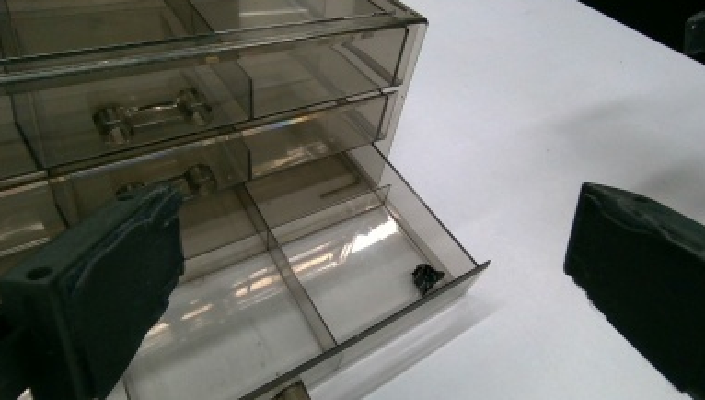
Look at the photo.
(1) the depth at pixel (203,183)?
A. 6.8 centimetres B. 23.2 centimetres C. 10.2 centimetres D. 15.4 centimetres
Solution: D
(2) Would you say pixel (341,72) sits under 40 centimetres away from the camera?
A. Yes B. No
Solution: A
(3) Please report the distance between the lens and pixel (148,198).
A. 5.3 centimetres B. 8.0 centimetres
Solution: B
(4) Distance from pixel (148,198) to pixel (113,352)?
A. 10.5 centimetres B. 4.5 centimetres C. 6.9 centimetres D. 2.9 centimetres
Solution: D
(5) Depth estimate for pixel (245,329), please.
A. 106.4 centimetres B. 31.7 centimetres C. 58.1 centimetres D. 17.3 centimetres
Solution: D
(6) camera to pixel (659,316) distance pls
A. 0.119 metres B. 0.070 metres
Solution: B
